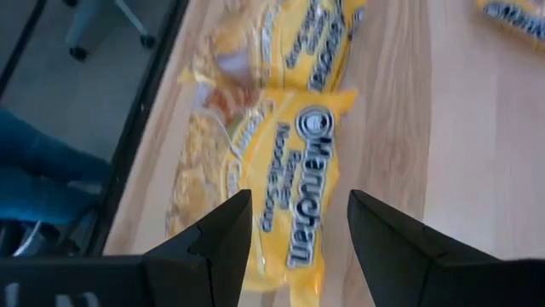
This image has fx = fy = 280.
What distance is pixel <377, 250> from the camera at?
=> It's roughly 0.080 metres from the lens.
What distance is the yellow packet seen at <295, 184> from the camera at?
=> It's roughly 0.172 metres from the lens.
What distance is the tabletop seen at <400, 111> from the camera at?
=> It's roughly 0.213 metres from the lens.
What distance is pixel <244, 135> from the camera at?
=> It's roughly 0.180 metres from the lens.
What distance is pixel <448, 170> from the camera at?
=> It's roughly 0.195 metres from the lens.
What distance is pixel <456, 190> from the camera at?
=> It's roughly 0.190 metres from the lens.
